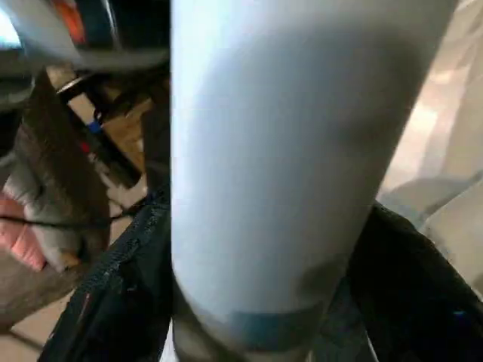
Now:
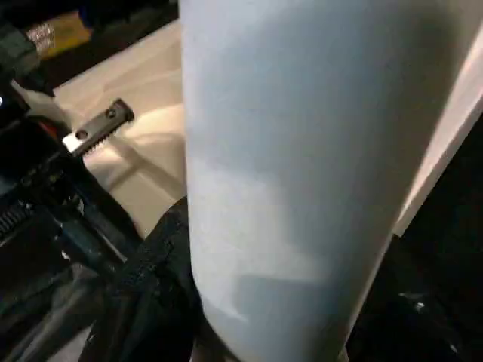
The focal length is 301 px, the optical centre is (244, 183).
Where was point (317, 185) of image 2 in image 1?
out of view
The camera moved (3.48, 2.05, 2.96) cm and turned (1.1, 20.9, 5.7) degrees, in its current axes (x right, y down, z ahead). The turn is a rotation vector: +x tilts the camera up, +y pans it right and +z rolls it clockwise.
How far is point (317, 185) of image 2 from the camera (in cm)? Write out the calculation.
Same point in image 1: out of view, so can't triangulate
Estimated depth ≈ 4.8 cm
